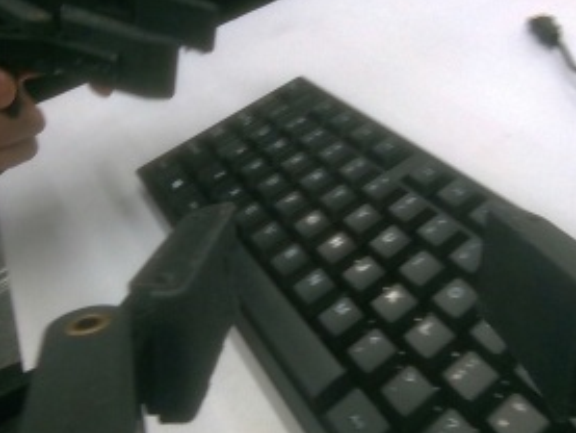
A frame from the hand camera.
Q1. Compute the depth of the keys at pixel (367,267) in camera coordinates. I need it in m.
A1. 0.189 m

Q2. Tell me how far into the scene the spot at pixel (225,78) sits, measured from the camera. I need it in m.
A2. 0.370 m

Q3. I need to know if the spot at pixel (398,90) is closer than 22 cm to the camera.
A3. no

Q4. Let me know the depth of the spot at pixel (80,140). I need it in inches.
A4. 13.9 in

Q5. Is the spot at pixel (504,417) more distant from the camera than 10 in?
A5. no

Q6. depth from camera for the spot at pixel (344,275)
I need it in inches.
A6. 7.5 in

